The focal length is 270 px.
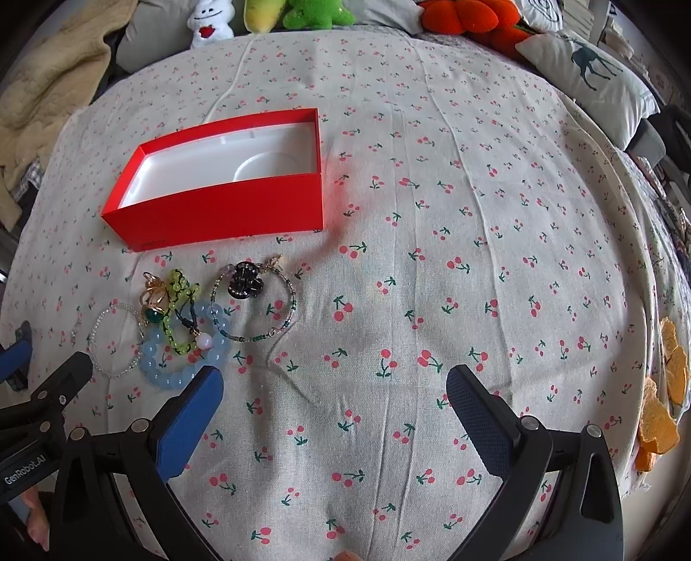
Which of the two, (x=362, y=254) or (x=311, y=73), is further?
(x=311, y=73)

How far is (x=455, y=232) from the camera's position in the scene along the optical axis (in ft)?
0.641

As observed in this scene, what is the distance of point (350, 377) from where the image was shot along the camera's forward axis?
5.92 inches

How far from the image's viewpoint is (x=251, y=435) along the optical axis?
135 millimetres

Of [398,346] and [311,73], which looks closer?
[398,346]

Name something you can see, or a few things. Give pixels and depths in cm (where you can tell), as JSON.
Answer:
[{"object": "green beaded strand", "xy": [180, 310]}, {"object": "open red box", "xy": [225, 216], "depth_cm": 17.1}, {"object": "orange cushion", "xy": [470, 17]}, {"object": "green stone", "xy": [153, 315], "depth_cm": 16.2}, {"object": "deer pillow", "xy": [587, 72]}, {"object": "black charm", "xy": [245, 276], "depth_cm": 17.7}]

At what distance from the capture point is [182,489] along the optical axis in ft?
0.373

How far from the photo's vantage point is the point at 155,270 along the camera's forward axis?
184 mm

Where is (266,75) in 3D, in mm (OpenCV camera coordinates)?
(-109, -329, 294)

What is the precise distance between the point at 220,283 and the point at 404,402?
148mm

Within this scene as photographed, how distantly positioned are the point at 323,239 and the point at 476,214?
0.438 feet

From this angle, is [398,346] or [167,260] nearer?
[398,346]

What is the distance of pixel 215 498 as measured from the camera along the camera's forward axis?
113mm

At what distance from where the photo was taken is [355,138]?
241 mm

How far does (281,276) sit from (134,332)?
13.0 centimetres

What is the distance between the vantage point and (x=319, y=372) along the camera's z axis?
152mm

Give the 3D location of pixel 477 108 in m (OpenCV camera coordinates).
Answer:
(0.205, -0.269, 0.281)

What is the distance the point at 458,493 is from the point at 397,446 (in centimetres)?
5.6
